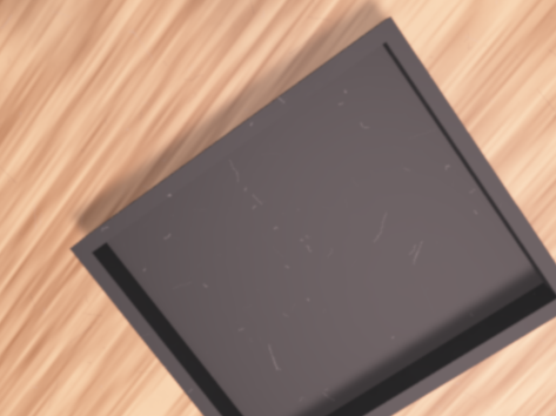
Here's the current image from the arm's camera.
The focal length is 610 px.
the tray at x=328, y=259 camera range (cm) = 28.4
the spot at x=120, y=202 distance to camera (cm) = 28.6
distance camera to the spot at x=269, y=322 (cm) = 29.3
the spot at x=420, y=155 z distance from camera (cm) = 27.0
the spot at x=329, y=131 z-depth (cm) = 27.0
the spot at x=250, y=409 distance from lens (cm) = 30.5
